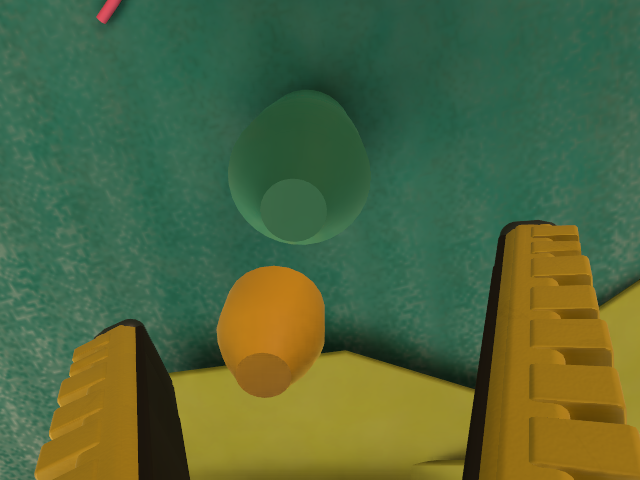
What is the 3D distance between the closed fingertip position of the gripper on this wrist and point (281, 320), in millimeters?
57

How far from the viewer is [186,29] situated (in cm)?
27.4

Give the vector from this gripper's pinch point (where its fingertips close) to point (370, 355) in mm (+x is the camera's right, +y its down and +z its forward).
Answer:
(40, 72, 228)

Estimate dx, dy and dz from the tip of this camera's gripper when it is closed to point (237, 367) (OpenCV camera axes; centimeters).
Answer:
(-1.6, 0.0, -5.9)

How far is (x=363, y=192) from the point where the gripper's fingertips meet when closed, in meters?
0.076

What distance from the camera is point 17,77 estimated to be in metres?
0.285

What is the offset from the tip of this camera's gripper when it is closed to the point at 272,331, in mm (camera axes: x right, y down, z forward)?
(-10, -6, -57)

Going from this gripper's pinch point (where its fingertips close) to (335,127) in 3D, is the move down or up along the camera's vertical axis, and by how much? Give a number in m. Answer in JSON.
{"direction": "up", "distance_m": 0.069}

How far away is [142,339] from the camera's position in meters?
0.128

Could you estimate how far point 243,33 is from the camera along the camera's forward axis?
275 mm

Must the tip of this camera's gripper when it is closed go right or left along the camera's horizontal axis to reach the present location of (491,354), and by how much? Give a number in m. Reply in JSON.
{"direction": "right", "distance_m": 0.030}

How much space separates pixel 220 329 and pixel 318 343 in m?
0.019

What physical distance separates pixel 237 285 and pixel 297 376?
0.023m

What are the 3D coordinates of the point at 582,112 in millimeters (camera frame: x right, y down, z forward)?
(170, -82, 291)

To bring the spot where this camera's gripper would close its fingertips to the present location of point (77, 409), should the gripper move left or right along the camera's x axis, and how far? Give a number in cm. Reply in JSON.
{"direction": "left", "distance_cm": 5.5}

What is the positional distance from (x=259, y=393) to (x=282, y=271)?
0.025 m

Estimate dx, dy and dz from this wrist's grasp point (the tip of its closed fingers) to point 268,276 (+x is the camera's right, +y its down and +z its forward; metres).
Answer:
(-0.012, -0.015, -0.046)

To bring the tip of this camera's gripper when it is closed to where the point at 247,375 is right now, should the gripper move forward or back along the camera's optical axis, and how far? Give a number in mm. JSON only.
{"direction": "back", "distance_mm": 58}

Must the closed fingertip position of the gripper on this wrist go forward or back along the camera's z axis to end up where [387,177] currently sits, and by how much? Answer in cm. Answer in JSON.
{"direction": "forward", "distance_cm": 17.0}

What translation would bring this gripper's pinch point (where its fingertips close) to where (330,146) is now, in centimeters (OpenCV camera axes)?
(0.3, -6.0, 4.1)
